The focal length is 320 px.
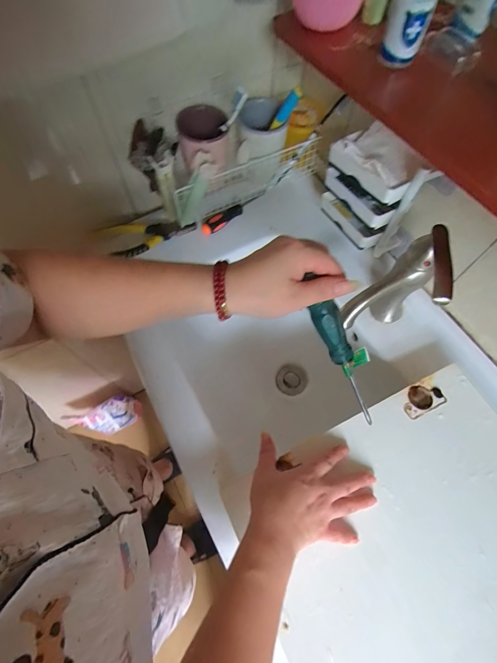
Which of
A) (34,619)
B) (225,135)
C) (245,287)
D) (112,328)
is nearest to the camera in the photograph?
(34,619)

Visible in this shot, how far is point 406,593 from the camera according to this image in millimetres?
348

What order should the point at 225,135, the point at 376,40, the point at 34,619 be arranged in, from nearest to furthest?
the point at 34,619, the point at 376,40, the point at 225,135

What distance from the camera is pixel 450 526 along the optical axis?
37.2 centimetres

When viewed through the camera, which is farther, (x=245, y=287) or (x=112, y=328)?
(x=112, y=328)

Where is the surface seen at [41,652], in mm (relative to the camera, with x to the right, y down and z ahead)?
(-111, 173, 170)

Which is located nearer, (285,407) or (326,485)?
(326,485)

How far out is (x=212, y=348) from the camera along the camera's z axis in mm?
576

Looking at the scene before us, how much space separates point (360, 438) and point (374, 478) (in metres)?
0.051

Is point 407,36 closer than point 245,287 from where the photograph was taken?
No

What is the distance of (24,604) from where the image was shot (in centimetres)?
18.0

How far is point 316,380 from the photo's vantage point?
0.618 m

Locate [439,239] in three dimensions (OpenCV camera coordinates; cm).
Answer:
(22.7, -10.9, 37.5)

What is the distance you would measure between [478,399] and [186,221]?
0.513 metres

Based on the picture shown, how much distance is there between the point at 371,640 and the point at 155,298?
16.41 inches

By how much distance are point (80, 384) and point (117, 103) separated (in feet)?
2.901

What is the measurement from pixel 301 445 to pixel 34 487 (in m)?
0.305

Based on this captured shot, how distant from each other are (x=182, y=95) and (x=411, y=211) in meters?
0.374

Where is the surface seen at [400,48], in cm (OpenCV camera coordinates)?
(15.4, -28.7, 32.0)

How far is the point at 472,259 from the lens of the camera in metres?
0.432

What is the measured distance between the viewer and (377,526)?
0.376 metres

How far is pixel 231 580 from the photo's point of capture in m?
0.285

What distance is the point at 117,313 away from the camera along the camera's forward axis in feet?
0.950
